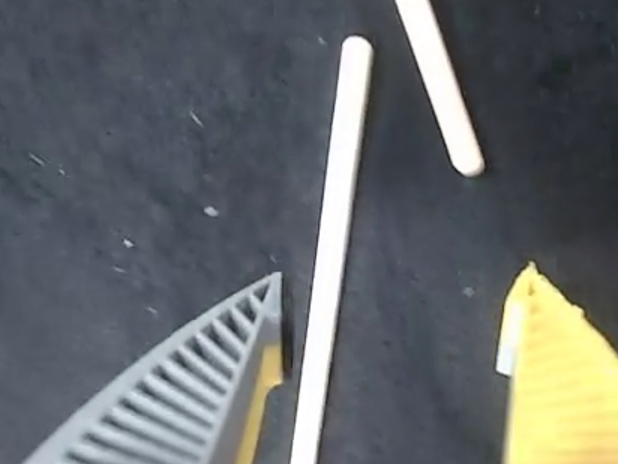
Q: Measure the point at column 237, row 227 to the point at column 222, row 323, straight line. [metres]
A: Somewhere around 0.047 metres.
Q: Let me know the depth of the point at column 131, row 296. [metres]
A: Approximately 0.170 metres.
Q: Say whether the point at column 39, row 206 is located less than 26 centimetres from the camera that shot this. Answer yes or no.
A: Yes.
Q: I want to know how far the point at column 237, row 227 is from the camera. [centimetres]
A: 15.8 centimetres, roughly.
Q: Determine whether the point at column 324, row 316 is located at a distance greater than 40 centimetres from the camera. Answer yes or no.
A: No.
